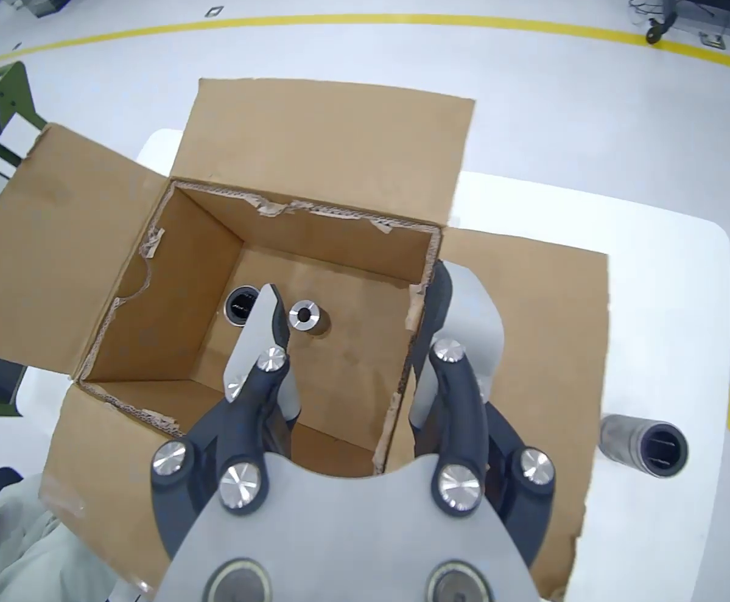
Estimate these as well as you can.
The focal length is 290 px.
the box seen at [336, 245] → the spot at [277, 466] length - 0.295 m.
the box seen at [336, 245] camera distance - 0.340 m.
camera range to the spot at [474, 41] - 1.293 m.
